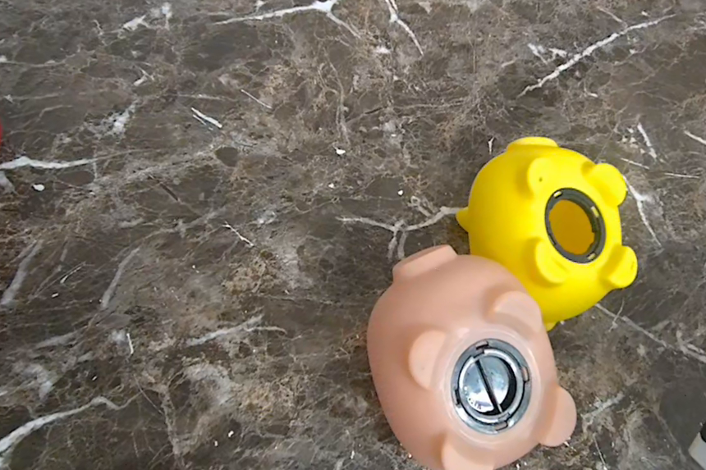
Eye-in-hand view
The width across the peach-pink plastic piggy bank @ (469, 370) works out to 9.5 cm.
The z-distance from the camera to the peach-pink plastic piggy bank @ (469, 370) is 28.4 cm.
From where the picture was taken, the yellow plastic piggy bank @ (547, 225) is about 34.2 cm away.
